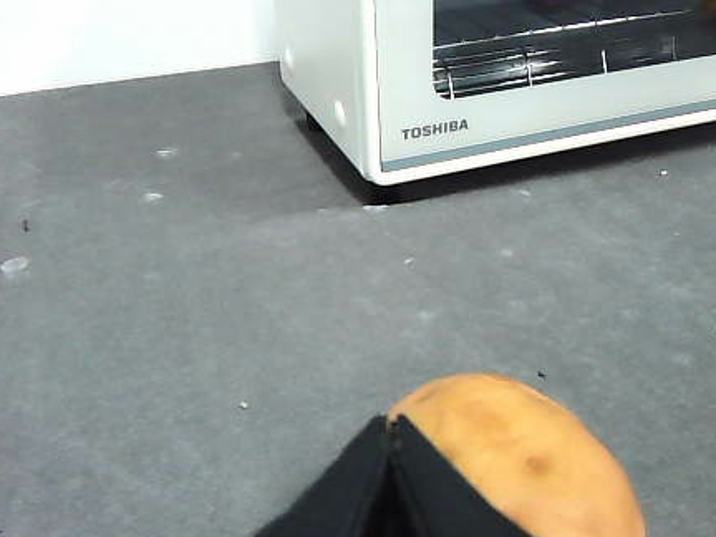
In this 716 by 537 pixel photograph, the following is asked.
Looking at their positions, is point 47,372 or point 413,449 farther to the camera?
point 47,372

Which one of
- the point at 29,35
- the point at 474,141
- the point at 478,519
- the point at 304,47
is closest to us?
the point at 478,519

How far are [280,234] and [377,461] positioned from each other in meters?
0.340

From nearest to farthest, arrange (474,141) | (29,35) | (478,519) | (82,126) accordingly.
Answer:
(478,519)
(474,141)
(82,126)
(29,35)

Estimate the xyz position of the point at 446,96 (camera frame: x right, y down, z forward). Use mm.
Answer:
(51, -98, 431)

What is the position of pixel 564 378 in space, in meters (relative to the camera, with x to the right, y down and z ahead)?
(0.089, 0.047, 0.319)

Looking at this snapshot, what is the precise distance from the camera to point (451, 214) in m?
0.451

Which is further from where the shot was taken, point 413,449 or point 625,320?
point 625,320

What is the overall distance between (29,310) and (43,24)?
40.2 cm

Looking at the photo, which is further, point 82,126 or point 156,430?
point 82,126

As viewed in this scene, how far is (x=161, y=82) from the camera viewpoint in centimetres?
70.4

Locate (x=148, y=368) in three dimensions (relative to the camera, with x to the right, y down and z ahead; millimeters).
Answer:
(-94, 45, 343)

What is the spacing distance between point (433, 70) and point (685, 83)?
17.7cm

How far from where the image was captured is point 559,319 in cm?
35.6

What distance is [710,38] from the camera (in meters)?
0.469

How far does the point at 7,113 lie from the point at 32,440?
42.4 centimetres

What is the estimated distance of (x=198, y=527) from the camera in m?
0.265

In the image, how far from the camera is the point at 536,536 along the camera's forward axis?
180 mm

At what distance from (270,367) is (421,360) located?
0.068m

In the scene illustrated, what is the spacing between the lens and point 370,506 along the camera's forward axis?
0.098 meters

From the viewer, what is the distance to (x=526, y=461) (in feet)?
0.652

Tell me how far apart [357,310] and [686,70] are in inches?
10.81

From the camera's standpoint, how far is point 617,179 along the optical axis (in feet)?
1.565
